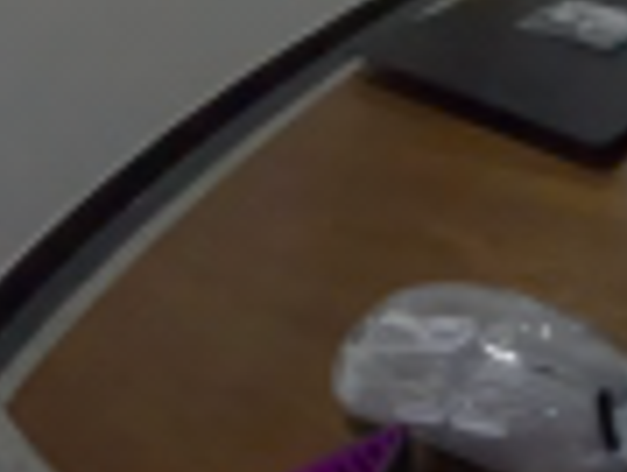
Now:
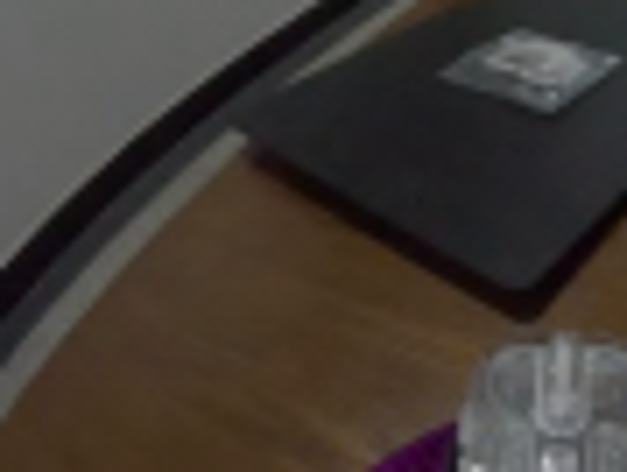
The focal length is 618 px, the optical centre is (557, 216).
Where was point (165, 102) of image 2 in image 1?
[201, 96]
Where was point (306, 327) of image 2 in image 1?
[430, 177]
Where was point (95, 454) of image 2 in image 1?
[237, 271]
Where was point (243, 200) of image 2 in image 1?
[360, 105]
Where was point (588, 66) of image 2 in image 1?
out of view
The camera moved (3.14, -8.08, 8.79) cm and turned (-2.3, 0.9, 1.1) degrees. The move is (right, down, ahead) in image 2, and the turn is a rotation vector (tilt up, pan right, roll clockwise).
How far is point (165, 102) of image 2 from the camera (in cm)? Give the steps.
Match in image 1: (201, 96)
Lens distortion: too large to triangulate
Depth by eye ≈ 164.1 cm
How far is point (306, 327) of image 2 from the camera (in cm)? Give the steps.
Match in image 1: (430, 177)
Lens distortion: too large to triangulate
Depth by eye ≈ 24.5 cm
